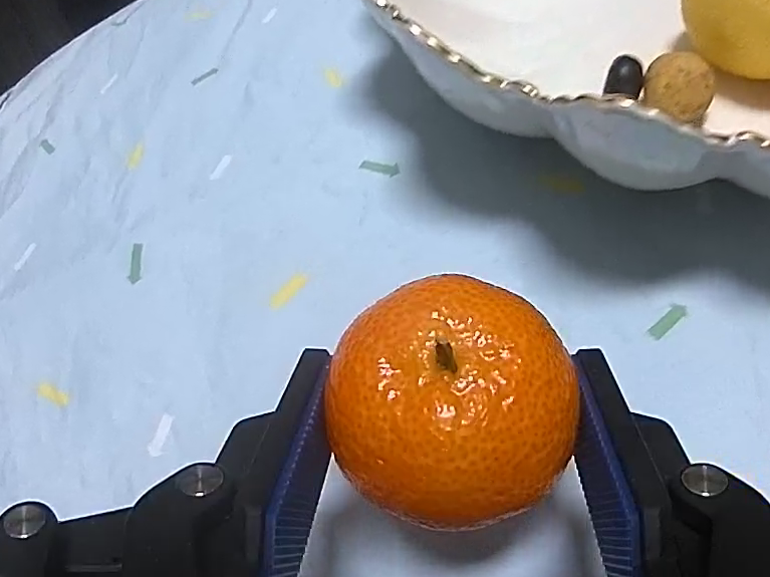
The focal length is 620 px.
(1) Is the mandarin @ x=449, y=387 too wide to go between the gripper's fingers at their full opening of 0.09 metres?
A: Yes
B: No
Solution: B
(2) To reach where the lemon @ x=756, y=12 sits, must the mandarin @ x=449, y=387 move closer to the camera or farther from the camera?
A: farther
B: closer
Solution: A
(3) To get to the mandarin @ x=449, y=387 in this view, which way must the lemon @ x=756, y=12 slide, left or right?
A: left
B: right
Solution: A
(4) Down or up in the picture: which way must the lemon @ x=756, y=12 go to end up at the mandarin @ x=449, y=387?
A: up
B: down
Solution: B
